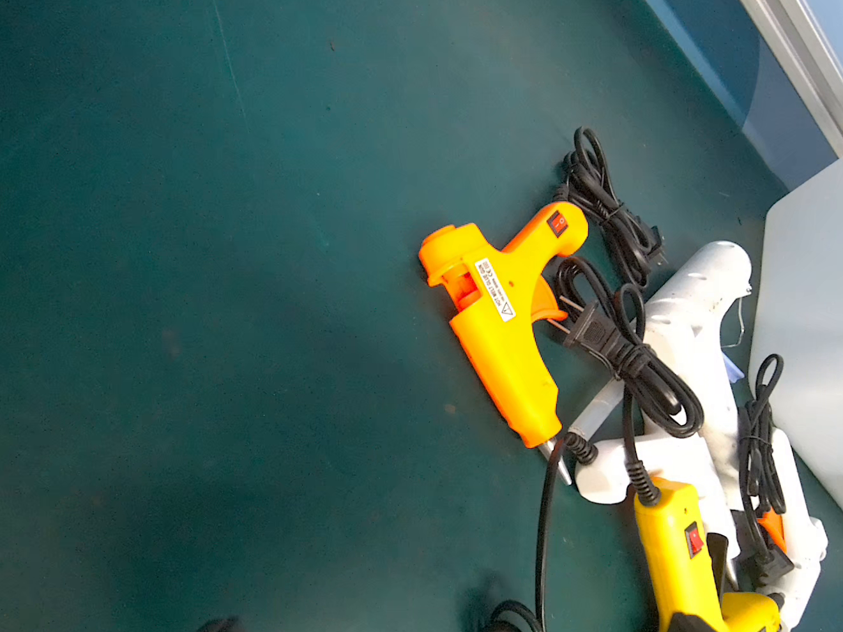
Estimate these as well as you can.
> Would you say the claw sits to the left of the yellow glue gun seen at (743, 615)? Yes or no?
yes
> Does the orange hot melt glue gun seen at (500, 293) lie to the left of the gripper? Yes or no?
no
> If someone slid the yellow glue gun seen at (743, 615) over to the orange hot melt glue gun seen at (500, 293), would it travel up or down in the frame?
up
